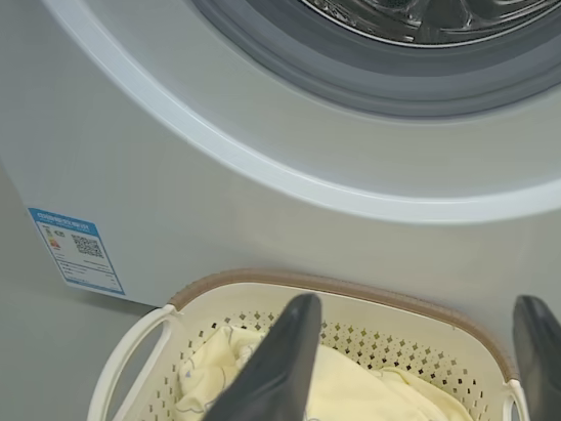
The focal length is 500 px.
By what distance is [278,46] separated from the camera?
1.078ft

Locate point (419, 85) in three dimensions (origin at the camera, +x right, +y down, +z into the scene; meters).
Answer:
(0.087, -0.080, 0.313)

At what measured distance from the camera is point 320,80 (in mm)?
335

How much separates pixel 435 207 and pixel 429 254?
44 mm

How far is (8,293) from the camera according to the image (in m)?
0.601

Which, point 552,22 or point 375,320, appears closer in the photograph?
point 552,22

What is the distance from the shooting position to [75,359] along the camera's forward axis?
1.813ft

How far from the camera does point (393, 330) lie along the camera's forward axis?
0.440 meters

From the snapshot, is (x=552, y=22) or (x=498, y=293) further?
(x=498, y=293)

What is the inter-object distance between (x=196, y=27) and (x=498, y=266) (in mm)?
273

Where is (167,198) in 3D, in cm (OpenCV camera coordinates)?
(-8.4, -0.9, 42.8)

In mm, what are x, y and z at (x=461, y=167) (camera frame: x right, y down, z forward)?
(126, -31, 340)

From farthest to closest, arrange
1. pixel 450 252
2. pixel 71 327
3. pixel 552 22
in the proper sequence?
pixel 71 327 → pixel 450 252 → pixel 552 22

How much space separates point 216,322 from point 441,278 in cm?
20.0

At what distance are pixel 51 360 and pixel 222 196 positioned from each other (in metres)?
0.278

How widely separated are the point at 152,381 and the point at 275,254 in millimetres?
134

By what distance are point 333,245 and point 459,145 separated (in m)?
0.133

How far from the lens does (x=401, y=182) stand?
0.365m

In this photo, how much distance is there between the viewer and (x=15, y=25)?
35.6 centimetres

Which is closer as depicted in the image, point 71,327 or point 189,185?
point 189,185

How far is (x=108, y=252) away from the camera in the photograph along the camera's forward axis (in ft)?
1.650

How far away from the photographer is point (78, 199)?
461mm

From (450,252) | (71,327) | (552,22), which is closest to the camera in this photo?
(552,22)
